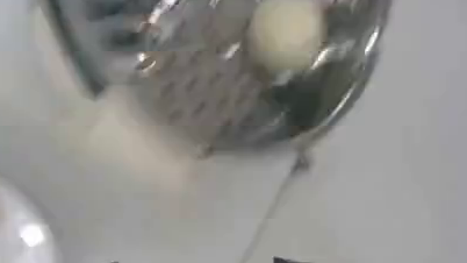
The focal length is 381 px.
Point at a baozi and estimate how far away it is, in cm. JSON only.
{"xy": [286, 25], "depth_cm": 33.4}
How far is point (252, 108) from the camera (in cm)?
36.3
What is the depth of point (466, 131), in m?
0.758
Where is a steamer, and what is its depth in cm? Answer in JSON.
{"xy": [191, 64], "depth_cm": 33.3}
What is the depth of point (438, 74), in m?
0.687
